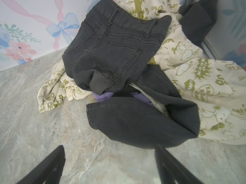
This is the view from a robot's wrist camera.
1. The charcoal-black garment at <109, 52> within 0.11 m of the fingers' ends?
no
2. What's the distance from my viewpoint to the black trouser leg at <142, 121>?
0.222 m, roughly.
3. Which side would I find the black trouser leg at <142, 121> on relative to my fingers, left or right?
Right, as far as I can tell.
